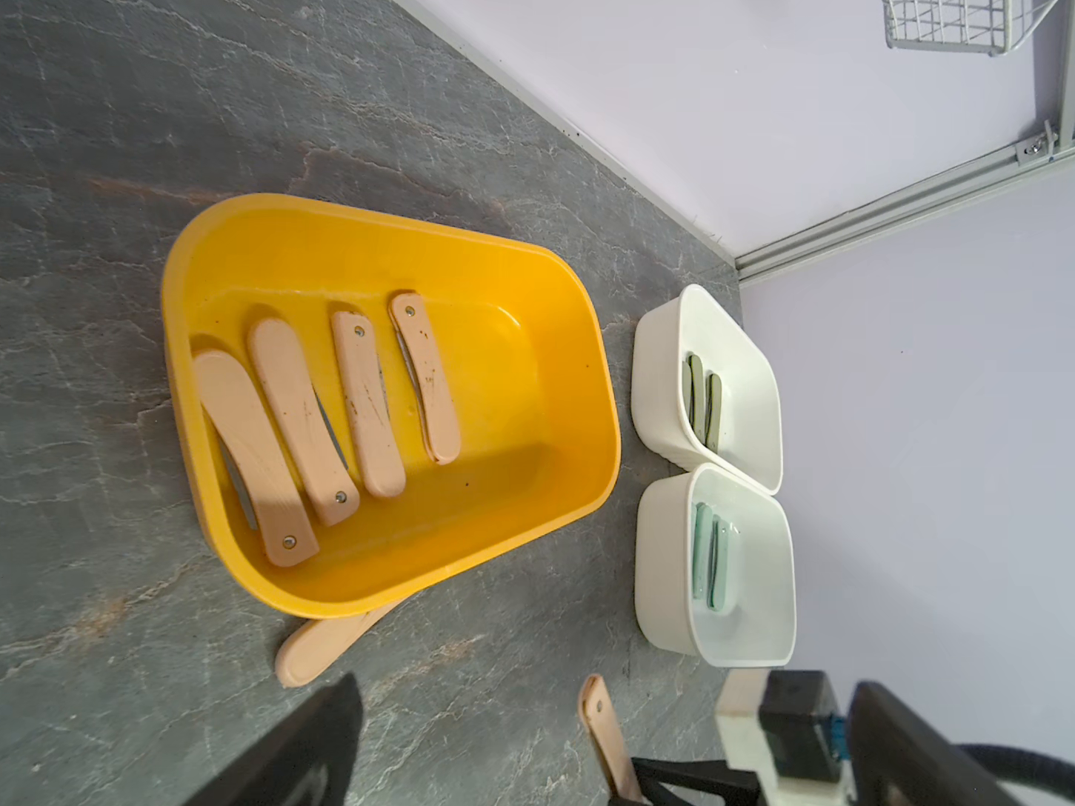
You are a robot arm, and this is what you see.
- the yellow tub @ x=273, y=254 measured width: 16.5 centimetres
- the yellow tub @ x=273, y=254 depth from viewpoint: 23.0 centimetres
